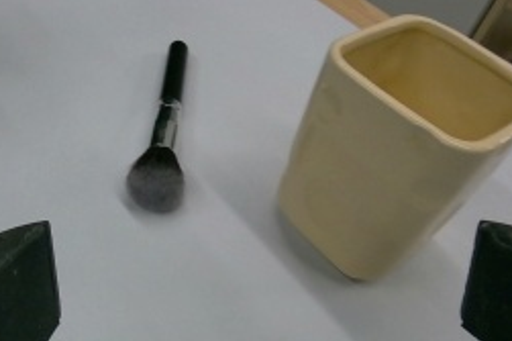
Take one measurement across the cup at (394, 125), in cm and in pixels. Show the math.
True size ≈ 12.8 cm
Endpoints: (300, 230), (472, 41)
Size in the image = √((472 − 300)² + (230 − 41)²) = 256 px
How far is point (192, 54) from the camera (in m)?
0.367
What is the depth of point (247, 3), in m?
0.434
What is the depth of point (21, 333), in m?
0.078
